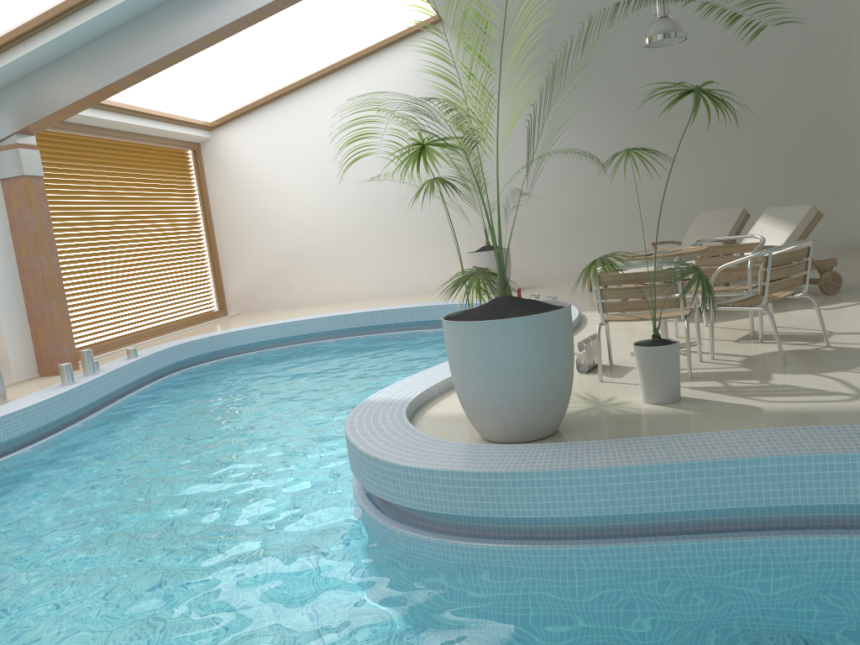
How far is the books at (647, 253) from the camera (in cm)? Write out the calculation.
Endpoints: (627, 254), (667, 251)
Physical span: about 28.6 cm
Span in pixels = sqrt((667 - 627)^2 + (254 - 251)^2) = 40 px
Focal length: about 740 px
Distance = focal length * physical span / span in pixels = 740 * 28.6 / 40 = 529.1 cm
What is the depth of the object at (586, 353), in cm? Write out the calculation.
Endpoints: (586, 337), (587, 372)
Physical span: about 24.1 cm
Span in pixels = sqrt((587 - 586)^2 + (372 - 337)^2) = 35 px
Distance = focal length * physical span / span in pixels = 740 * 24.1 / 35 = 509.5 cm
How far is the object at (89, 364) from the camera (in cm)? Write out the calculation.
Endpoints: (84, 349), (92, 374)
Physical span: about 26.4 cm
Span in pixels = sqrt((92 - 84)^2 + (374 - 349)^2) = 26 px
Distance = focal length * physical span / span in pixels = 740 * 26.4 / 26 = 751.4 cm
